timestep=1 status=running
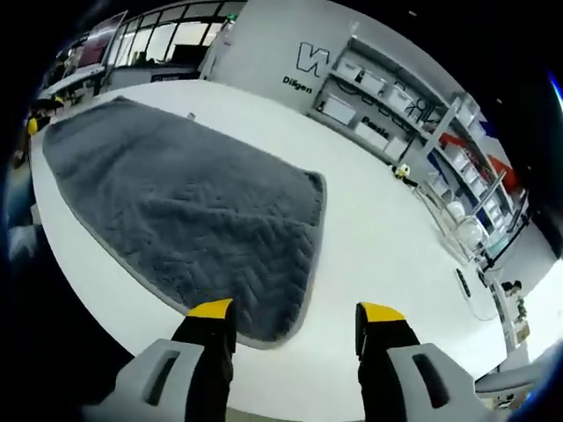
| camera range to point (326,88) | 2.13 m |
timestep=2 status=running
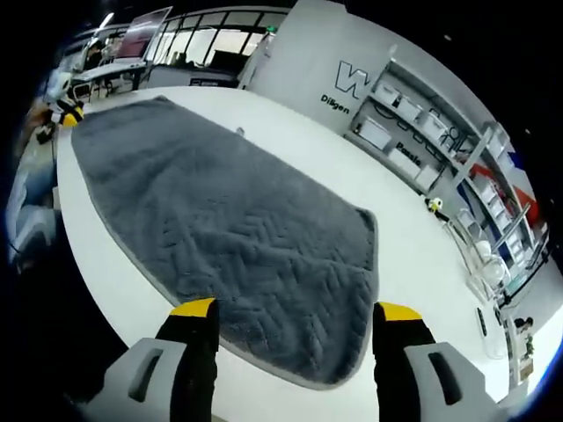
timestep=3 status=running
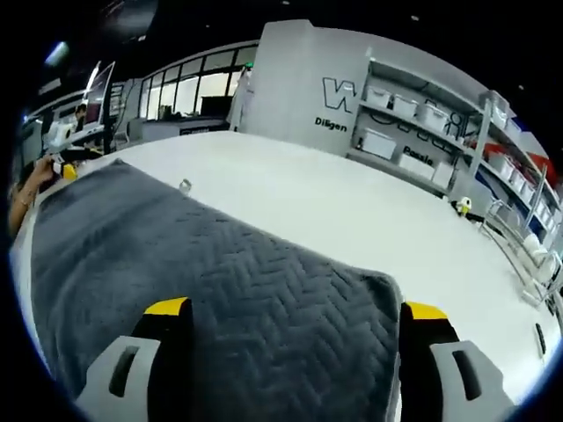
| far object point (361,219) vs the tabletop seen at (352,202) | the tabletop seen at (352,202) |
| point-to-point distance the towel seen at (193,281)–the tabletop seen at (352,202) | 0.34 m |
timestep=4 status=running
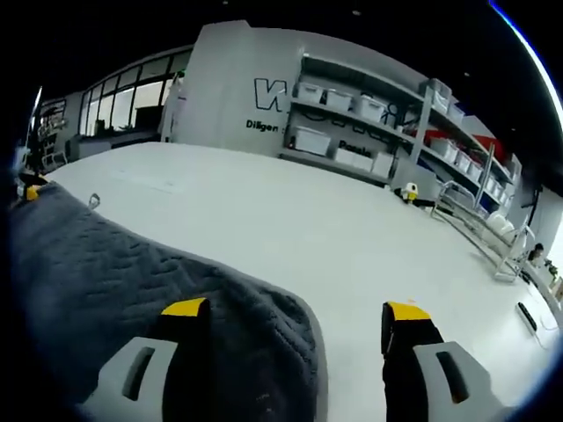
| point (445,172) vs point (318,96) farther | point (445,172) |
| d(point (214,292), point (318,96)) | 2.12 m |
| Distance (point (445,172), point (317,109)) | 2.38 m |
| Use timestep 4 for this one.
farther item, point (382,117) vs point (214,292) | point (382,117) |
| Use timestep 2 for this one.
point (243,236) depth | 0.19 m |
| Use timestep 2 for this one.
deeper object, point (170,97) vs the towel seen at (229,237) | point (170,97) |
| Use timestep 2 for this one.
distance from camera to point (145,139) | 0.23 m |
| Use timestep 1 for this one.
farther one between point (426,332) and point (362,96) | point (362,96) |
